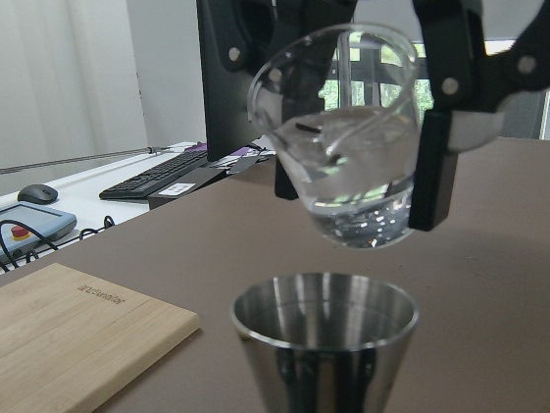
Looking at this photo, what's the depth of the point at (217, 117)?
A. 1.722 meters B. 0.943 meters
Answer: B.
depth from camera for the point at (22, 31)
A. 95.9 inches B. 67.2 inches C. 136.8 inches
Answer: A.
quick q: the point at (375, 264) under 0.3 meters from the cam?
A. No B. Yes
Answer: A.
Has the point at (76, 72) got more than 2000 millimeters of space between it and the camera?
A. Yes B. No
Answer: A.
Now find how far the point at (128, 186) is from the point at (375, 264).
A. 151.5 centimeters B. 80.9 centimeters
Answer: B.
